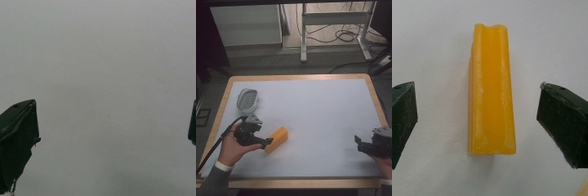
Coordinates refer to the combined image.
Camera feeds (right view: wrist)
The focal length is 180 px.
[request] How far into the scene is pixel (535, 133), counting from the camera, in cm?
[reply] Approx. 20.1 centimeters.
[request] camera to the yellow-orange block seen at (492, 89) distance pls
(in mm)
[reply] Approx. 141 millimeters.
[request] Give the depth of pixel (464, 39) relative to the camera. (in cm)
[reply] Approx. 22.4 centimeters.
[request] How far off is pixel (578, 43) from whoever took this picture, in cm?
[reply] Approx. 25.1 centimeters.
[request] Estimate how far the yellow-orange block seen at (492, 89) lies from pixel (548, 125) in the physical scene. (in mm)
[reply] Approx. 54 millimeters.
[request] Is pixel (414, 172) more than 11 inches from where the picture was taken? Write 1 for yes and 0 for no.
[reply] 0
